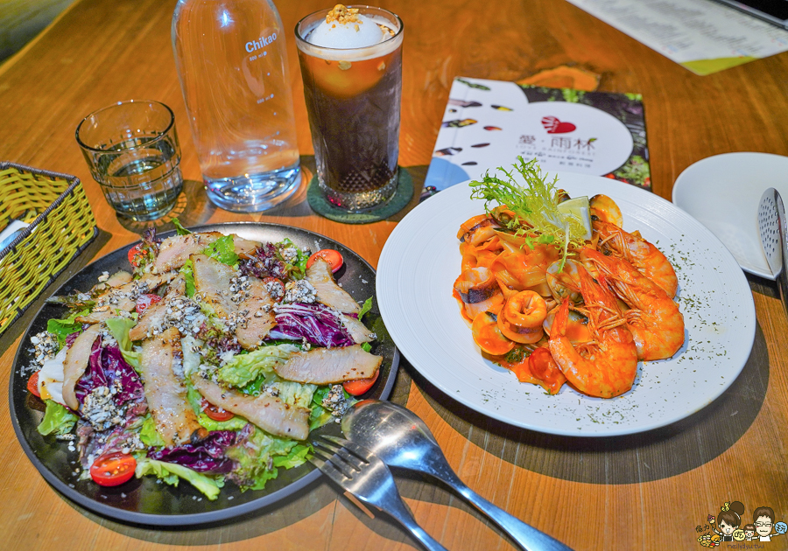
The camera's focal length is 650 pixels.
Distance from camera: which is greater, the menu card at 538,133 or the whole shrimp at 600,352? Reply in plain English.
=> The menu card is farther.
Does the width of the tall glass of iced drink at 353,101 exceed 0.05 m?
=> yep
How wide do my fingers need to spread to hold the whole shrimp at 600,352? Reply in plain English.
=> That'd be about 0.053 m.
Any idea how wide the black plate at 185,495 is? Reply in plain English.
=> It's about 0.228 m across.
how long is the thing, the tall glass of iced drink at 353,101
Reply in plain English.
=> Roughly 0.169 m at its longest.
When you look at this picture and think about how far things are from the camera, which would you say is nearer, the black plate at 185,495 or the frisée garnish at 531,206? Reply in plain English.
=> The black plate sits closer.
